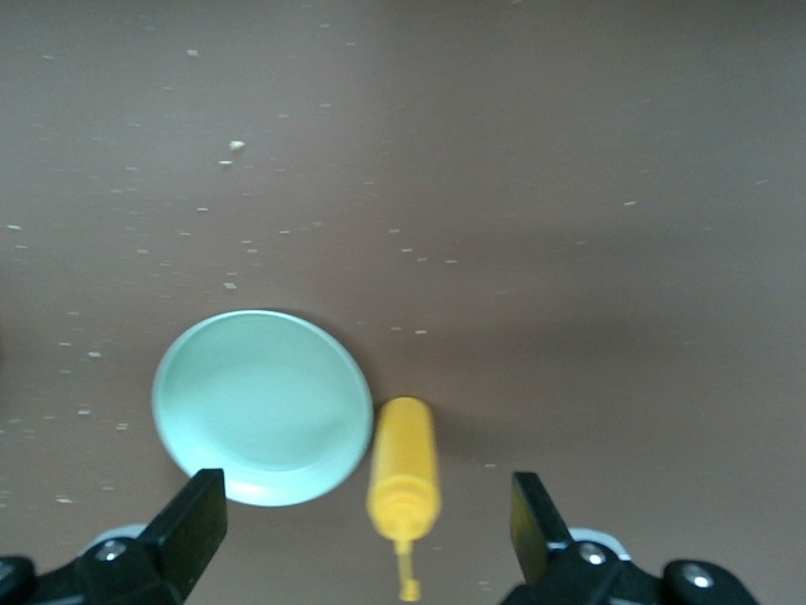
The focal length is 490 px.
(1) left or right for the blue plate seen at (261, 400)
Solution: left
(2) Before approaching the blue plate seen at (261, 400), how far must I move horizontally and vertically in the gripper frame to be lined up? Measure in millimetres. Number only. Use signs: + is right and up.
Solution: [-126, -67]
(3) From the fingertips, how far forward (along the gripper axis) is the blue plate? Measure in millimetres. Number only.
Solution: 301
